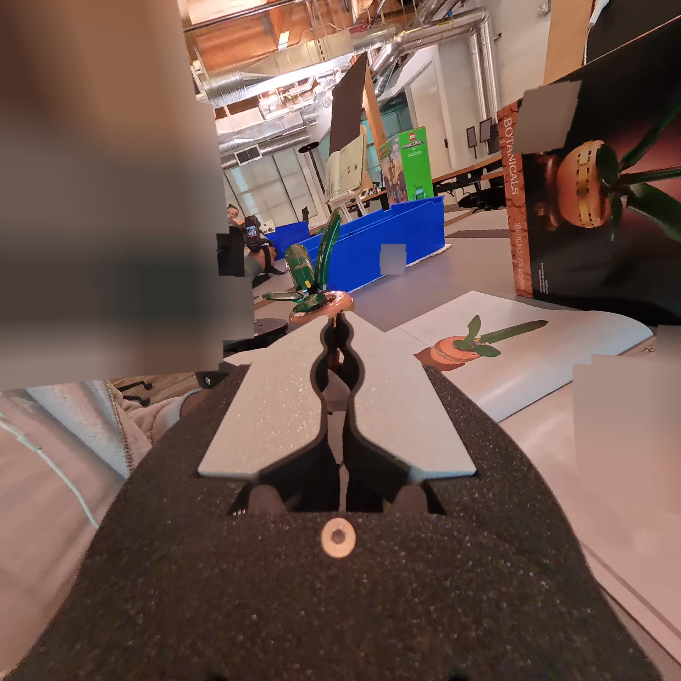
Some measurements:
Question: Estimate how far from the lens pixel <504, 469> is. Report lengths in cm. A rough figure will do. Number only.
Answer: 6

Question: For this image, determine the depth of pixel <450, 7>. Report lengths in cm. A rough figure will do. Number only.
Answer: 416

Question: What's the depth of pixel <346, 8> in this frame? Report lengths in cm. A rough figure will do. Number only.
Answer: 425

Question: Is pixel <344, 112> nearer to the camera than pixel <632, 249>, or the other way round?
Answer: pixel <632, 249>

Question: For my depth test, please say which of pixel <632, 175> and pixel <420, 45> is the farther object.
Answer: pixel <420, 45>

